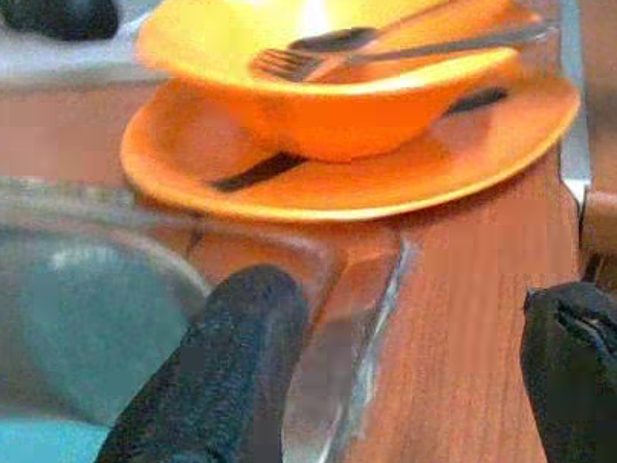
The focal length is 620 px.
Prompt: What's the additional depth of the point at (271,181) compared with the point at (410,246)? Report lengths in cm. No need to be exact. Write numbers in words.
Response: Four centimetres

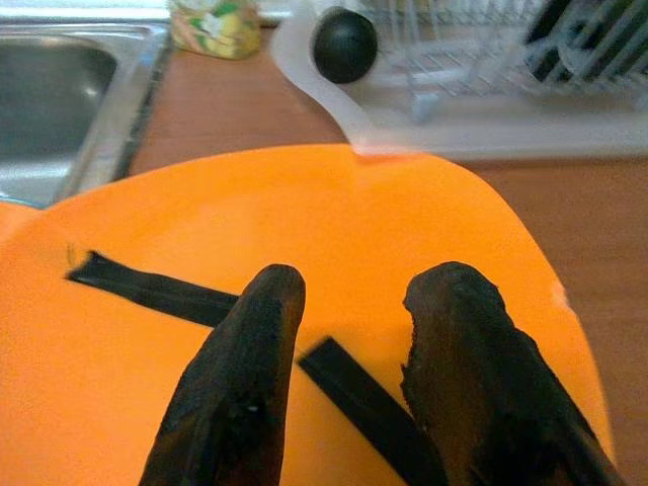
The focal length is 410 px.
Prompt: What's the additional depth of the point at (49,455) compared with the point at (426,315)? Report lengths in cm. No need to be exact. Write numbers in words.
Response: Three centimetres

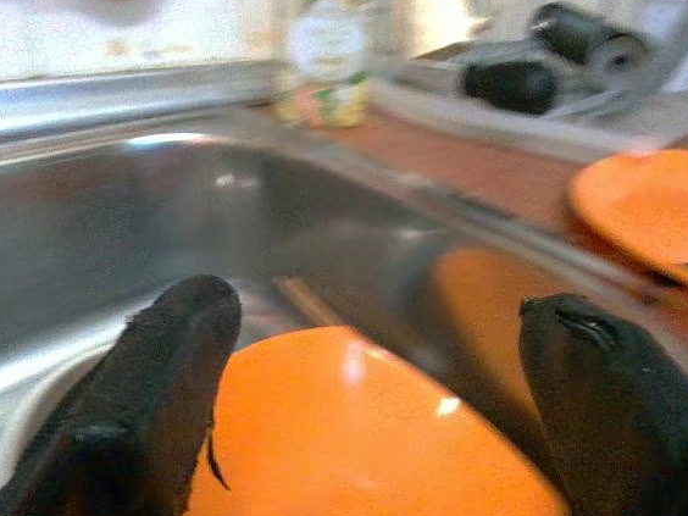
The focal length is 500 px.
Prompt: What's the additional depth of the point at (308,277) compared with the point at (598,389)? Report lengths in cm. No need to be exact. Write numbers in words.
Response: Thirty-one centimetres

